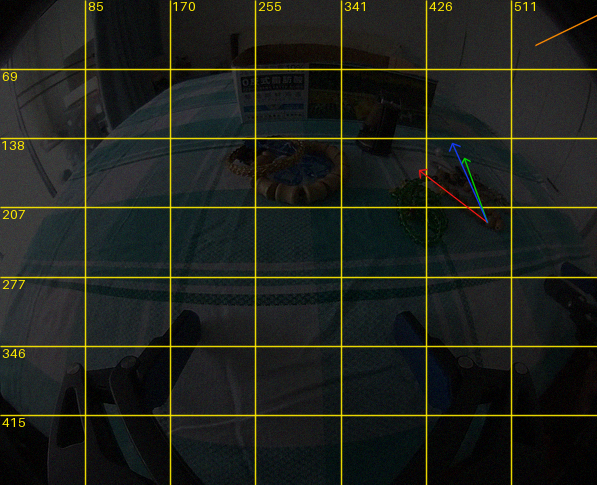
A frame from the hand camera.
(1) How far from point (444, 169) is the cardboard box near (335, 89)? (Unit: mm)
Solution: 161 mm
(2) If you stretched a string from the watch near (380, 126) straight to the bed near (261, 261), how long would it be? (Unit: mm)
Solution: 163 mm
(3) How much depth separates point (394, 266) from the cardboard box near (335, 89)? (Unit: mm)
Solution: 99 mm
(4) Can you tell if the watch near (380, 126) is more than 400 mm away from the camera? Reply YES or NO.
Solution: NO
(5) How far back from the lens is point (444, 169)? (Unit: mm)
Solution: 212 mm
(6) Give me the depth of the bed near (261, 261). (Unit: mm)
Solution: 136 mm
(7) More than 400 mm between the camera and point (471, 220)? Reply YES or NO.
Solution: NO
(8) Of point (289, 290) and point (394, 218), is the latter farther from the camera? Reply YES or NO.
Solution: YES
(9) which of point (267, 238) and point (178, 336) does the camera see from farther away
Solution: Point (267, 238)
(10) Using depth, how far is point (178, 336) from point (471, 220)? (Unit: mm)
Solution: 231 mm
